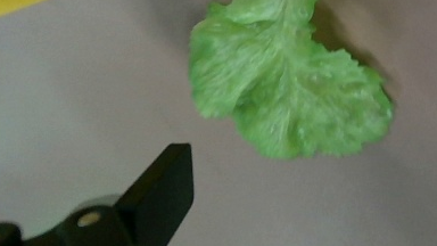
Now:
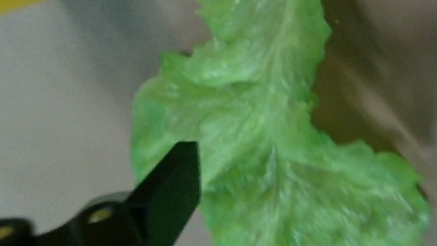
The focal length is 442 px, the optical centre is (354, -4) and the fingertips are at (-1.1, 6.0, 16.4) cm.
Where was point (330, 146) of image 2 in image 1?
[324, 53]
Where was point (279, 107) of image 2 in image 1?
[290, 35]
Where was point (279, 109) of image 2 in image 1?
[290, 36]
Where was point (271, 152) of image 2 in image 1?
[284, 69]
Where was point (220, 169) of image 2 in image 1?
[248, 83]
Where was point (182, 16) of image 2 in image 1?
out of view
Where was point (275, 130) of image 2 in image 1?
[288, 50]
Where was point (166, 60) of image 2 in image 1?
[213, 7]
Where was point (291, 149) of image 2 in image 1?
[299, 59]
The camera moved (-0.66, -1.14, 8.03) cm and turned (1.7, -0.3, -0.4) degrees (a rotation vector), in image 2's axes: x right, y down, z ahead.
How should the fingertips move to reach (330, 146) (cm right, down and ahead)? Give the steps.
Match in image 1: (324, 53)
Lens distortion: small
Without the rotation = (324, 53) rotated by (-1.7, 0.3, 0.4) degrees = (326, 66)
Shift in y = 66 - 146 = -80 px
Pixels from centre = 66 - (-4) = 70 px
Depth = (focal length * move down - pixels from centre * move ahead) / shift = (442 * (-1.14) - 70 * 8.03) / (-80) = (-503.88 - 562.1) / (-80) = -1065.98 / (-80) = 13.3 cm
Right of the camera = (x - centre x) * depth / focal length = (330 - 354) * 13.3 / 442 = -0.7 cm
Down from the camera = (y - centre y) * depth / focal length = (146 - (-4)) * 13.3 / 442 = 4.5 cm
Offset = (right, down, depth) - fingertips = (-0.7, 4.5, 13.3) - (-1.1, 6.0, 16.4) = (0.4, -1.5, -3.1) cm
Would closing now pinch that exact spot? maybe
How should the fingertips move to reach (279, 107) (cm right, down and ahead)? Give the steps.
Match in image 1: (290, 35)
Lens distortion: small
Without the rotation = (290, 35) rotated by (-1.7, 0.3, 0.4) degrees = (292, 48)
Shift in y = 48 - 107 = -59 px
Pixels from centre = 48 - (-4) = 52 px
Depth = (focal length * move down - pixels from centre * move ahead) / shift = (442 * (-1.14) - 52 * 8.03) / (-59) = (-503.88 - 417.56) / (-59) = -921.44 / (-59) = 15.6 cm
Right of the camera = (x - centre x) * depth / focal length = (279 - 354) * 15.6 / 442 = -2.6 cm
Down from the camera = (y - centre y) * depth / focal length = (107 - (-4)) * 15.6 / 442 = 3.9 cm
Offset = (right, down, depth) - fingertips = (-2.6, 3.9, 15.6) - (-1.1, 6.0, 16.4) = (-1.5, -2.1, -0.8) cm
Would closing now pinch that exact spot? no
